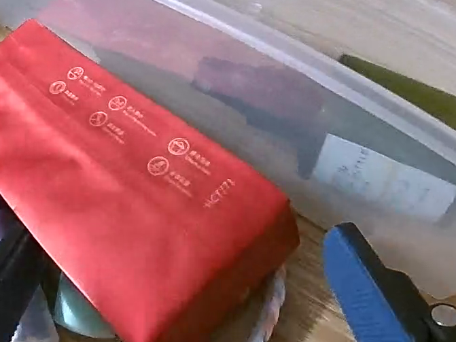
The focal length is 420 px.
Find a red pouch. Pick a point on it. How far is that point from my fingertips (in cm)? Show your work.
Where the fingertips would meet: at (183, 237), depth ≈ 12.9 cm
Red pouch: at (163, 229), depth ≈ 9.8 cm
Forward = object depth - fingertip depth = 9.8 - 12.9 = -3.1 cm
Right of the fingertips ≈ -0.5 cm
Down from the fingertips ≈ -1.1 cm
Total distance = √(forward² + right² + down²) = √((-3.1)² + (-0.5)² + (-1.1)²) = 3.3 cm
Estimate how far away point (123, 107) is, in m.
0.121
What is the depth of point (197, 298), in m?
0.091
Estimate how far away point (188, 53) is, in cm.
10.5
